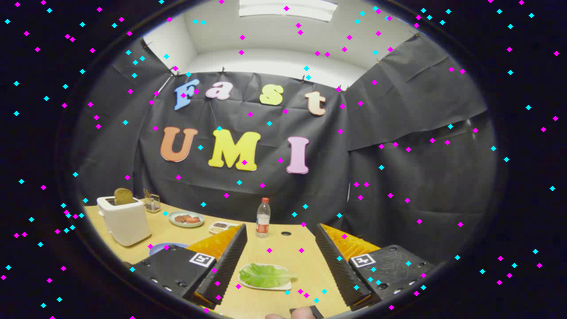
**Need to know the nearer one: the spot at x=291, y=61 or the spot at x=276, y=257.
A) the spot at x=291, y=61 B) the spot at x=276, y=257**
B

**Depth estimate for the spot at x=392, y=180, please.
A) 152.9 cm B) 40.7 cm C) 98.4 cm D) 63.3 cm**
D

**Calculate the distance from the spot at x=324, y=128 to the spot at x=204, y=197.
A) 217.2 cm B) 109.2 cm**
B

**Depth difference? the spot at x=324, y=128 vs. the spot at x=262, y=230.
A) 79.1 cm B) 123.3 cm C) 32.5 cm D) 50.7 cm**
D

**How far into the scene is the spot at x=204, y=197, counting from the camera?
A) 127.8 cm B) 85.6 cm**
B

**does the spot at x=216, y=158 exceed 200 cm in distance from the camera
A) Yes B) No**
B

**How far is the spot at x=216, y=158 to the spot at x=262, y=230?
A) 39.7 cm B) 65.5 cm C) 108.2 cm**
B

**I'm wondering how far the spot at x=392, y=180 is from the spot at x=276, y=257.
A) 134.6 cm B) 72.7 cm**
B

